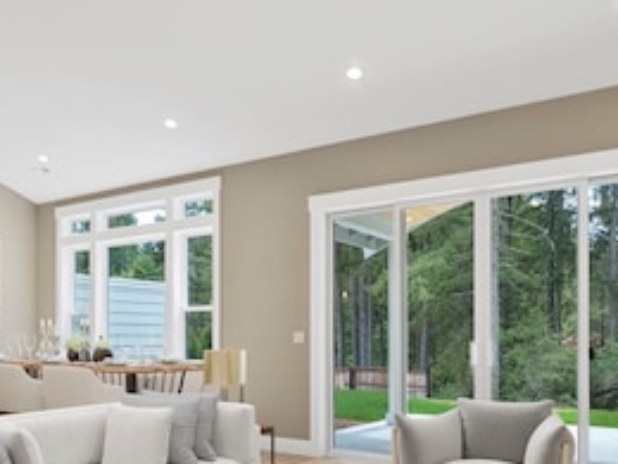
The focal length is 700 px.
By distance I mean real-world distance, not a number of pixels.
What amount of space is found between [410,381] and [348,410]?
68 centimetres

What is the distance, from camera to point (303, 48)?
554cm

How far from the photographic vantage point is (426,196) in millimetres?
6388

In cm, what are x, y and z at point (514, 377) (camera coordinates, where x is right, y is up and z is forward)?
(161, -119, 584)

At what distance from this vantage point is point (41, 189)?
340 inches

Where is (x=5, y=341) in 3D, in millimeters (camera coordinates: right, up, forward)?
(-3908, -1388, 8490)

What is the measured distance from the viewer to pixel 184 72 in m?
5.95

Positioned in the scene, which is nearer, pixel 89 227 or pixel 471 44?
pixel 471 44

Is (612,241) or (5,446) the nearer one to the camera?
(5,446)

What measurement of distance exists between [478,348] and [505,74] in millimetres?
2101

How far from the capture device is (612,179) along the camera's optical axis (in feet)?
18.9

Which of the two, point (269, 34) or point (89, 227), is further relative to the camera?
point (89, 227)

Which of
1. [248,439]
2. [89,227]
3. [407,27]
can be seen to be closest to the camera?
[248,439]

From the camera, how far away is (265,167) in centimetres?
735

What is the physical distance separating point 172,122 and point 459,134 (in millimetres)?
2576

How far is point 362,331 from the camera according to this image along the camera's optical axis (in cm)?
665

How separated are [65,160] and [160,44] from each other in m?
2.75

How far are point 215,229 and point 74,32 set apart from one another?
2.61 metres

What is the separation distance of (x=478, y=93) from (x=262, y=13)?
188 cm

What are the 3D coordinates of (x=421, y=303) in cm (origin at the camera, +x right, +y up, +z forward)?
(95, -65, 639)

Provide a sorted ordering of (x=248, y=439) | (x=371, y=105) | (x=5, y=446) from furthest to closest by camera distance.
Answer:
(x=371, y=105) > (x=248, y=439) > (x=5, y=446)

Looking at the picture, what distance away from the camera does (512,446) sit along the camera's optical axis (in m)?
4.35

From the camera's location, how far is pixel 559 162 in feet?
19.1
